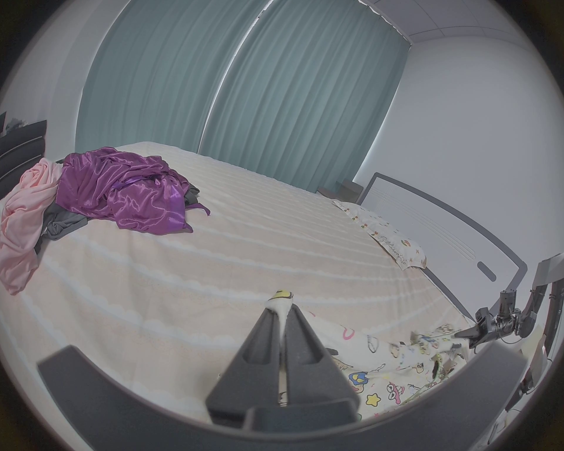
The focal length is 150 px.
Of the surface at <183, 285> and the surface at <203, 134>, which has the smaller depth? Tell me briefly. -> Should be the surface at <183, 285>.
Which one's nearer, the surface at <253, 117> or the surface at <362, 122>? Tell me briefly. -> Going with the surface at <253, 117>.
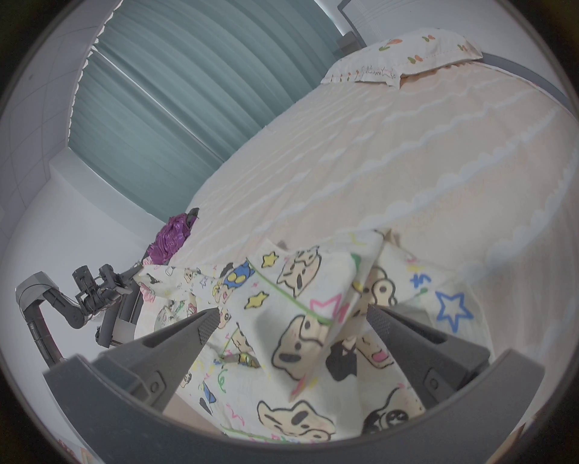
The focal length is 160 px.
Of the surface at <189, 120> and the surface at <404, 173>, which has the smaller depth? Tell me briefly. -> Should be the surface at <404, 173>.
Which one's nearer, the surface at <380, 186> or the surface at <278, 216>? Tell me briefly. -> Going with the surface at <380, 186>.
